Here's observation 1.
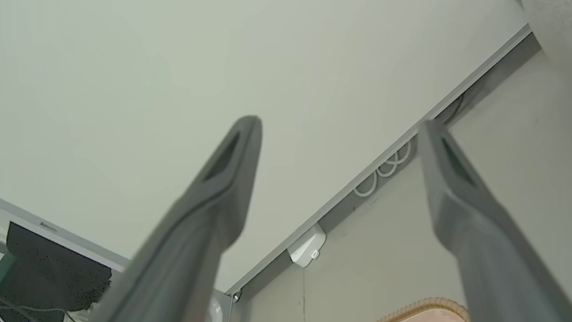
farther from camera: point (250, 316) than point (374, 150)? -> Yep
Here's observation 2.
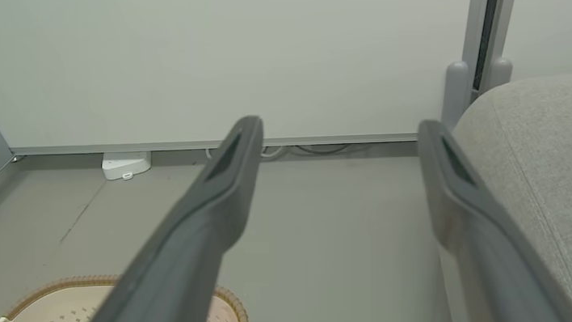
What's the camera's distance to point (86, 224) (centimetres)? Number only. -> 82.3
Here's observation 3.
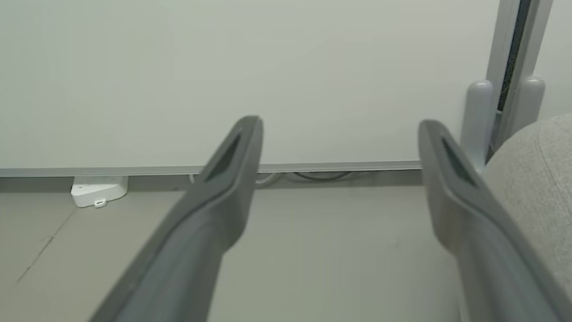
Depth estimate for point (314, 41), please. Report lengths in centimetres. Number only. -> 56.2
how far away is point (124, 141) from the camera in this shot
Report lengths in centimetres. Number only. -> 73.0
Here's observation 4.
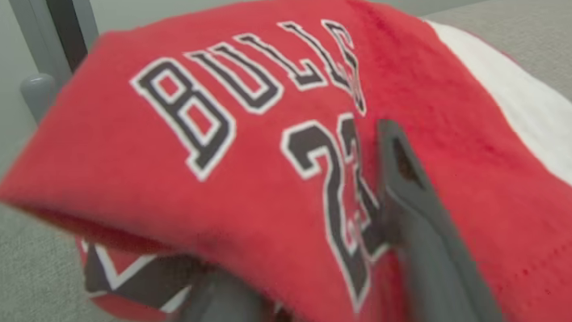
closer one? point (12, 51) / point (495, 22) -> point (495, 22)
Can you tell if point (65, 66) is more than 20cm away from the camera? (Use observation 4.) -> Yep
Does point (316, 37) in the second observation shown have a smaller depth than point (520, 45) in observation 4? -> Nope
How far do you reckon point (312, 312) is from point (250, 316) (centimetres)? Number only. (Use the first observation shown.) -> 24.3
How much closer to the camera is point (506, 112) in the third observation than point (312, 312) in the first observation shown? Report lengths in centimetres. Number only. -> 24.8
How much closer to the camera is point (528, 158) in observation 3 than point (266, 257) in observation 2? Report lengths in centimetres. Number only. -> 39.2
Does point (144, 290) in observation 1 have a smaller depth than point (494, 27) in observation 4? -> Yep
